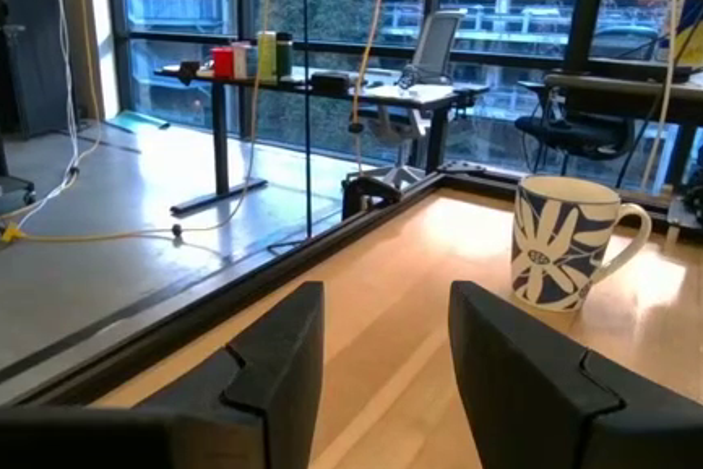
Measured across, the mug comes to 4.4 in.
